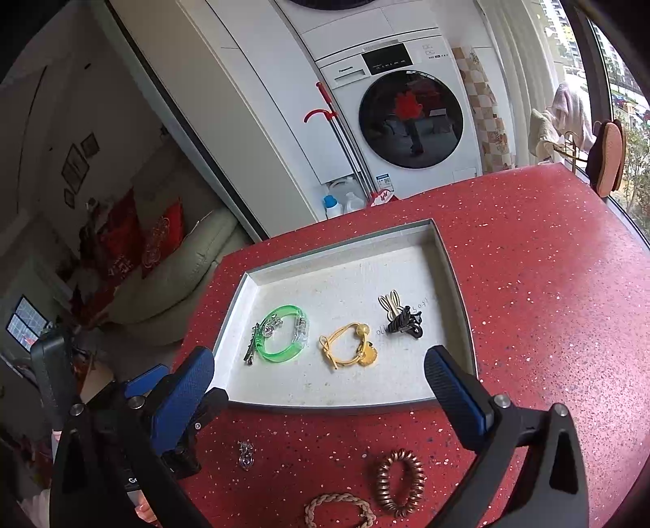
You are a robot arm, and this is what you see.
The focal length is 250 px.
The camera sees the spot at pixel column 446, row 155 at a depth of 99.9cm.
In this photo, of the spot at pixel column 300, row 351 and the spot at pixel column 219, row 284, the more distant one is the spot at pixel column 219, row 284.
The depth of the spot at pixel column 248, row 135 is 81.3cm.
distance from the spot at pixel column 403, row 367 to the spot at pixel column 300, row 351 is roughly 11.9cm
The camera sees the spot at pixel column 358, row 99 at a depth of 88.4cm.
The spot at pixel column 403, row 367 sits 21.1cm from the camera.
Along the camera's viewing axis, the spot at pixel column 205, row 312 is 44.6cm out.
